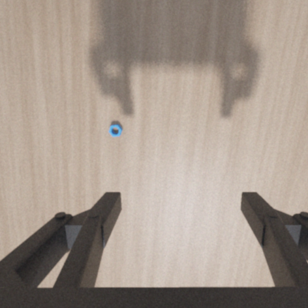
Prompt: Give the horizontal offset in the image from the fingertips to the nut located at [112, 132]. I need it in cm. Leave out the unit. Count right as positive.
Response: -5.7

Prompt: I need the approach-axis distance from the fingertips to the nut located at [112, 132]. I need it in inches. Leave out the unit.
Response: 2.7

